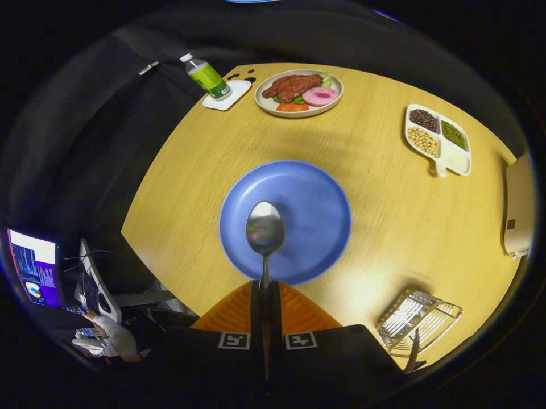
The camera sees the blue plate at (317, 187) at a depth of 10.9in.
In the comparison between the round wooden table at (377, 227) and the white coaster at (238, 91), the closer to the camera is the round wooden table.
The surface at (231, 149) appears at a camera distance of 14.6in.
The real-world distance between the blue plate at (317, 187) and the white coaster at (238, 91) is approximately 16.1in.
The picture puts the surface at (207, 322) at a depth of 3.0in.
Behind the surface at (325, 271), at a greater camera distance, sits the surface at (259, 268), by 1.9in.
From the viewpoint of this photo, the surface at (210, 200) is 13.8in away.
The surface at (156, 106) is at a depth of 24.3in.
